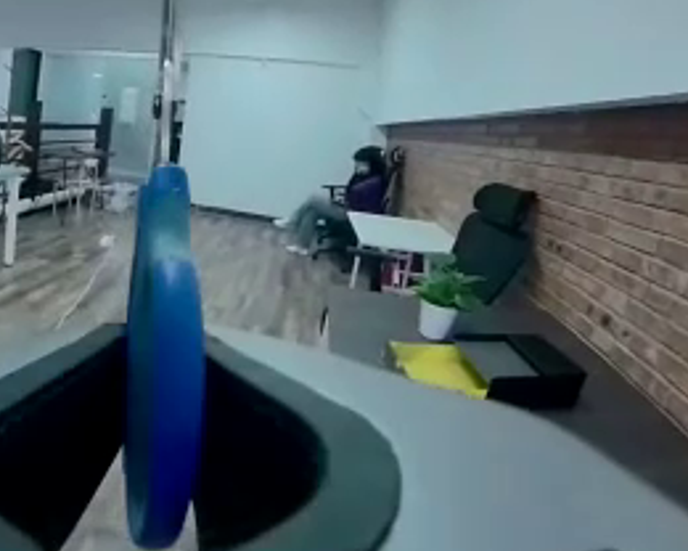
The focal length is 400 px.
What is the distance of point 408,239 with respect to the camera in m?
2.321

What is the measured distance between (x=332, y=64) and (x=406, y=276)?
127.43 inches

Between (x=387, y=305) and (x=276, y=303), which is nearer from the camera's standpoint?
(x=387, y=305)

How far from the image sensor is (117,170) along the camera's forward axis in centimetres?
448.8

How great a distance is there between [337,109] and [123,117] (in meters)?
2.726

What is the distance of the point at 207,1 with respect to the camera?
400.2 centimetres

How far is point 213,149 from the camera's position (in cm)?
466.7

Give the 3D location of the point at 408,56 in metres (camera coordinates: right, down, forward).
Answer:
(0.653, -1.716, 3.204)

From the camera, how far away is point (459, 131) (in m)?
2.542

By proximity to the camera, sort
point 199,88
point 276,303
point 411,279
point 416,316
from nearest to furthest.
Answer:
point 416,316, point 411,279, point 276,303, point 199,88

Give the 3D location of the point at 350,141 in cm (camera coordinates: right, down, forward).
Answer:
(13.9, -152.3, 476.6)

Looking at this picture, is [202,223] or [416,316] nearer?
[416,316]

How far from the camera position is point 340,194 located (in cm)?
459.8

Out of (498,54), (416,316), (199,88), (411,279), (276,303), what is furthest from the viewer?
(199,88)

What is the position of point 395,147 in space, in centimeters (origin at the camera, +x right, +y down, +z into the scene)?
(55.1, -120.6, 405.0)

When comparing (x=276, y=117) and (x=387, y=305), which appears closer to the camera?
(x=387, y=305)

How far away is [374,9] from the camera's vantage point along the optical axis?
4.277m

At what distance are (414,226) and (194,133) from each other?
3.248 m

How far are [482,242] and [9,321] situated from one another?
2354mm

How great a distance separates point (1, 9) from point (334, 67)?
438.8 centimetres

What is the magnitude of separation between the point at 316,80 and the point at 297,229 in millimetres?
1792

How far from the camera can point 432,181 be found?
9.816ft

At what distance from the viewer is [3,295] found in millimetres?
1908
